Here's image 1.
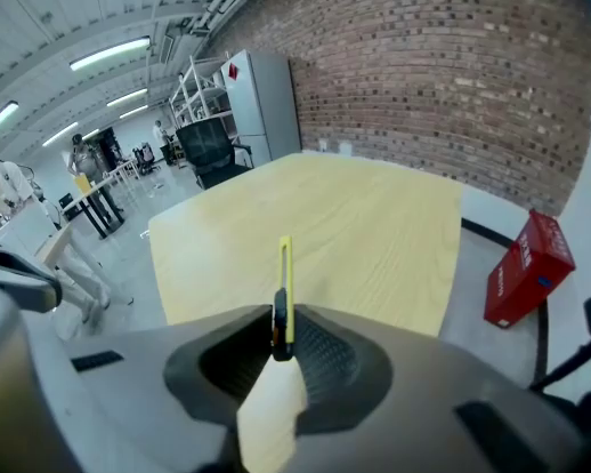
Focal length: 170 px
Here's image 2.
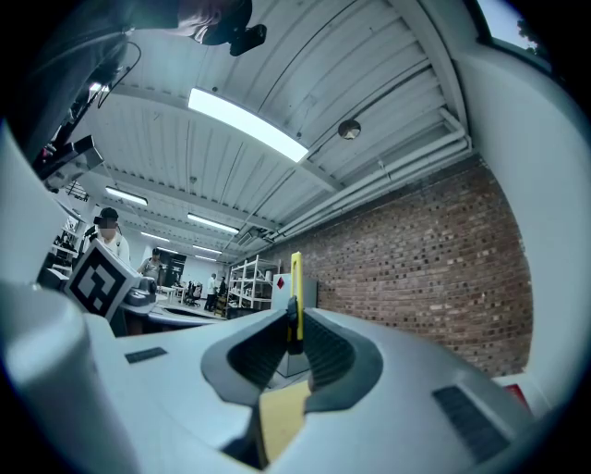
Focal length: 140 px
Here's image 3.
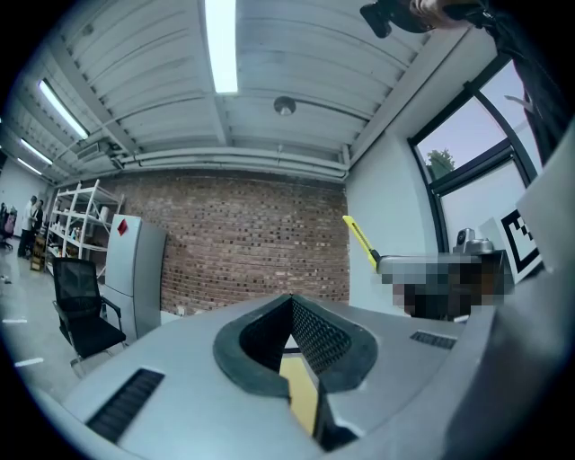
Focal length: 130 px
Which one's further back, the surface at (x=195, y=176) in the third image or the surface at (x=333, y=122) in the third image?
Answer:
the surface at (x=195, y=176) in the third image
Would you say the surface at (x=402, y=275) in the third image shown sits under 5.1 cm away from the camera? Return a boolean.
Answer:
false
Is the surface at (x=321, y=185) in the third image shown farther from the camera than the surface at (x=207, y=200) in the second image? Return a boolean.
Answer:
false
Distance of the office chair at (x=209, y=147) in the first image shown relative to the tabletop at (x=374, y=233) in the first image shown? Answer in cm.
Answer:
168.7 cm
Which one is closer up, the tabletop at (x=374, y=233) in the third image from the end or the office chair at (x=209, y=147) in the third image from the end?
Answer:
the tabletop
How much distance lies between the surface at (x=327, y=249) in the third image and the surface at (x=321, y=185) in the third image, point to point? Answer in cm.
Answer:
98.4 cm
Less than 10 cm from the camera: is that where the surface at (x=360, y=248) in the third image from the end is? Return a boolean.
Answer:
false
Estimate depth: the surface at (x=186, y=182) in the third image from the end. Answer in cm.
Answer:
283.7 cm
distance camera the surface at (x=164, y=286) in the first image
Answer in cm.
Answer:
21.0 cm
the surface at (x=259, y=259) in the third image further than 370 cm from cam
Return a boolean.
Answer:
false
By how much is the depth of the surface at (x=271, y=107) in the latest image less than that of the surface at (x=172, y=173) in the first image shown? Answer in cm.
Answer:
225.9 cm
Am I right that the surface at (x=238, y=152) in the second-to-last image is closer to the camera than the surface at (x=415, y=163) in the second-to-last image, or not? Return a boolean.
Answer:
false
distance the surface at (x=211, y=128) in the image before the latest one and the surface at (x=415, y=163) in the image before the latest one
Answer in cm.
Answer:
226.7 cm
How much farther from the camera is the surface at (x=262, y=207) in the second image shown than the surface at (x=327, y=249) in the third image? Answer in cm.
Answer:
97.9 cm
